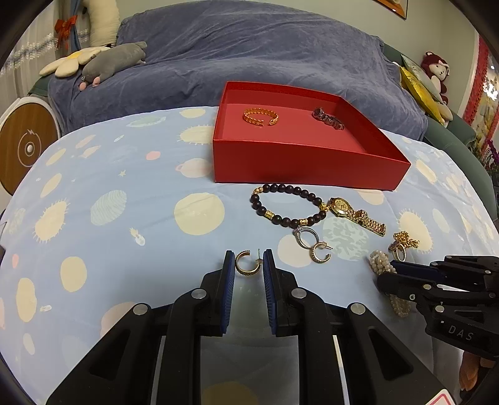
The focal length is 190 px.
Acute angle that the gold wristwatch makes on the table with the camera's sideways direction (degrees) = 25
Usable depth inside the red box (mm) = 48
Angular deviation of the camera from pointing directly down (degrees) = 42
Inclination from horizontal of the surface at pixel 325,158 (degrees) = 90
